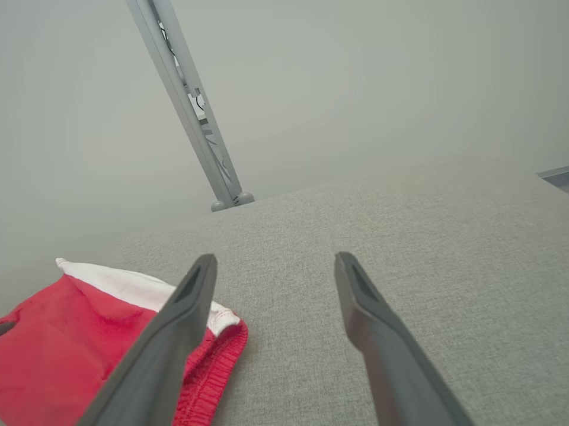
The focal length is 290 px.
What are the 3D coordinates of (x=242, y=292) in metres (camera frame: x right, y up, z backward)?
(-0.040, -0.075, -0.267)

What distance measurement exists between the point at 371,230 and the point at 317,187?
0.143 m

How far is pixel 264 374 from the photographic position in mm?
196

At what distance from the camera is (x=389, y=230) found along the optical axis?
298 millimetres

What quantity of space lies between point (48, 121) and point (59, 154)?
0.075m

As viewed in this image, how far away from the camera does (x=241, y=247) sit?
0.334m

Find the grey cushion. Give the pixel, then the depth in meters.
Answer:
[456, 267], 0.236 meters

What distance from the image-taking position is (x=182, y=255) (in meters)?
0.349

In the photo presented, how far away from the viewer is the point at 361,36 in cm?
61.3

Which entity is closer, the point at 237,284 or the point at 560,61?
the point at 237,284

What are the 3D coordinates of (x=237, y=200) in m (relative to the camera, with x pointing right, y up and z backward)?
(-0.124, 0.031, -0.770)

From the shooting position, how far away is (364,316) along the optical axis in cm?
8.1

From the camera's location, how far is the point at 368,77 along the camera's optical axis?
0.648 meters

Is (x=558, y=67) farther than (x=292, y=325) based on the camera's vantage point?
Yes

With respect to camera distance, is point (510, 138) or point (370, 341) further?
point (510, 138)

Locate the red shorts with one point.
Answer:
(60,337)

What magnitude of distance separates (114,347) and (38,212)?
70.7 centimetres

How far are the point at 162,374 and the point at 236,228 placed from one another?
314 mm

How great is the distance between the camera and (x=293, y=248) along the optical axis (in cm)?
31.0
